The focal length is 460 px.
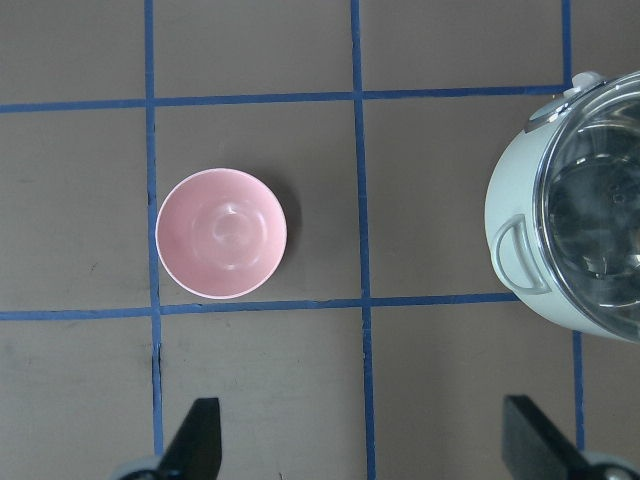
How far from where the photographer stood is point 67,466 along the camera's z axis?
0.524m

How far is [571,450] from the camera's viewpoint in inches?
4.44

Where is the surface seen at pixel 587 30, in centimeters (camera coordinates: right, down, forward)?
(30.7, -24.3, 53.6)

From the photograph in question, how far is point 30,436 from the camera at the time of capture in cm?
52.5

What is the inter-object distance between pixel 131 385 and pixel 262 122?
1.103 feet

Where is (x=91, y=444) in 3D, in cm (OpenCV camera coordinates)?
(-26.5, 23.4, 52.5)

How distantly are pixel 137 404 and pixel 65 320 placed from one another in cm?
12.7

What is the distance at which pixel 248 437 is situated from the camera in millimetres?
525

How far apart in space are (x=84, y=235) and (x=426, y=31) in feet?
1.508

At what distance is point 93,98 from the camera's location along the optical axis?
53.4cm

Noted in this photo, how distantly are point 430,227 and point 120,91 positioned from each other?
1.282 ft

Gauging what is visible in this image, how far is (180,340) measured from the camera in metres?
0.528

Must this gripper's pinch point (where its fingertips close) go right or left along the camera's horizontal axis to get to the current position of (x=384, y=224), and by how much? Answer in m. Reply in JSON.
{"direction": "right", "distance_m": 0.057}

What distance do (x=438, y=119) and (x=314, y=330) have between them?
11.09 inches

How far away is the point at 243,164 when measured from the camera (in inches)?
20.98

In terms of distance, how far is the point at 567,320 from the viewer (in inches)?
17.06

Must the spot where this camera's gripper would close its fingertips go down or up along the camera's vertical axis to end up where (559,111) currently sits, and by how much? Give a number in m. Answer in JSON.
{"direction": "up", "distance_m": 0.174}

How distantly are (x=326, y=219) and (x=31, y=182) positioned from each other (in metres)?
0.343

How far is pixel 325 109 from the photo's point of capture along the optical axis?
1.754 feet

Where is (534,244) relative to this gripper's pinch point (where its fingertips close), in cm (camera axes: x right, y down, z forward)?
(16.9, -5.4, 23.7)

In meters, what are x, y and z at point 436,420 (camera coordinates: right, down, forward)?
(0.128, 0.206, 0.526)

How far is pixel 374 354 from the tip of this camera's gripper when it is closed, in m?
0.378
